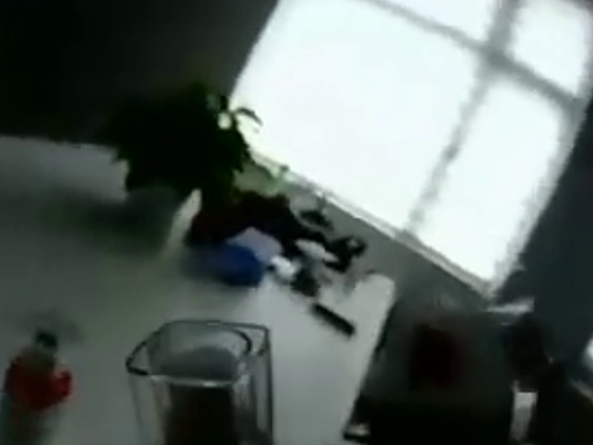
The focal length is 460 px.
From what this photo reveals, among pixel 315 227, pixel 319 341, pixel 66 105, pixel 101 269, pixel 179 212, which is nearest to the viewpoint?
pixel 101 269

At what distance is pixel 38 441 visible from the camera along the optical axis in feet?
0.830

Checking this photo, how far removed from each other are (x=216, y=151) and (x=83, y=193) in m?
0.349

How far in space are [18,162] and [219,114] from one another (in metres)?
0.526

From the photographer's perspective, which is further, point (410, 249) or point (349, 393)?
point (410, 249)

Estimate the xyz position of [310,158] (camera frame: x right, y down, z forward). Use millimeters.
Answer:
(81, -337, 2432)

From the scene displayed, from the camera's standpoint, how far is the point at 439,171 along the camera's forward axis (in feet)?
7.423

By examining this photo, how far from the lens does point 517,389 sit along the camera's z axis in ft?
0.603

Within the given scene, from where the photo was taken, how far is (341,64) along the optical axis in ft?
7.699

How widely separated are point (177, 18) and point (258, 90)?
2.213 feet

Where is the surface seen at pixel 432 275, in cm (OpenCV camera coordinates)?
(68.9, 25.0, 224.0)

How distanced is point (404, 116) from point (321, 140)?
17.92 inches

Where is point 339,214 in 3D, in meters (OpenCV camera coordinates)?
(0.218, -0.040, 2.358)

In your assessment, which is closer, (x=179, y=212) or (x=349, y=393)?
(x=349, y=393)

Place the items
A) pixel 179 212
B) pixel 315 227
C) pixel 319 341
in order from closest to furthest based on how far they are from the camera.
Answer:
pixel 319 341 → pixel 179 212 → pixel 315 227

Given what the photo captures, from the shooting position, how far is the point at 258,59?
2.449 m

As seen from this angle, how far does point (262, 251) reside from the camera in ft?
3.325

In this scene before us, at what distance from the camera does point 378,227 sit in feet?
7.597

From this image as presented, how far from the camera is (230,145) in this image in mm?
1035

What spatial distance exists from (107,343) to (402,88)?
2084 mm

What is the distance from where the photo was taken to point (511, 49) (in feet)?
6.919

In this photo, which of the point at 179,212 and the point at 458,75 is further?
the point at 458,75

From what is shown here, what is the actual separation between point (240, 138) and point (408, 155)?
1.427 m
